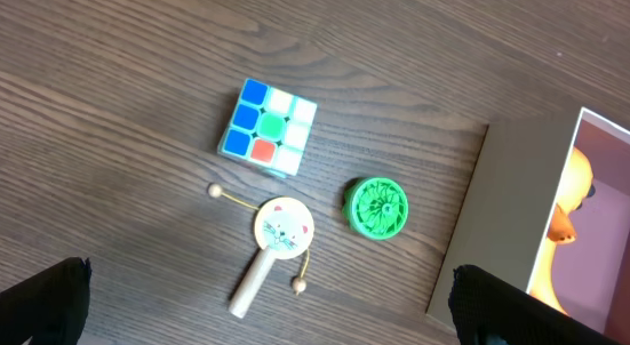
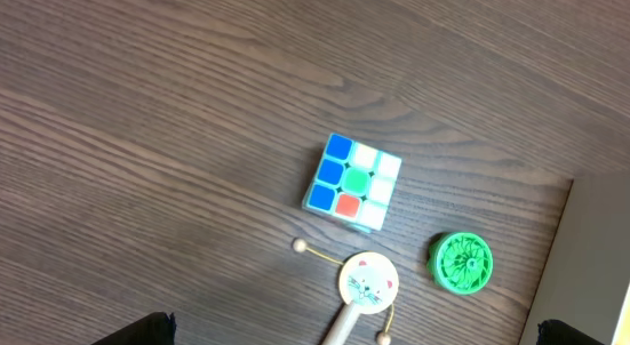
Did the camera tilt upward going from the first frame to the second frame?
yes
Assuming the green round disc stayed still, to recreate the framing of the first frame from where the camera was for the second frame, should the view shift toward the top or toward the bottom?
toward the bottom
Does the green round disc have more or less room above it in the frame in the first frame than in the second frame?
less
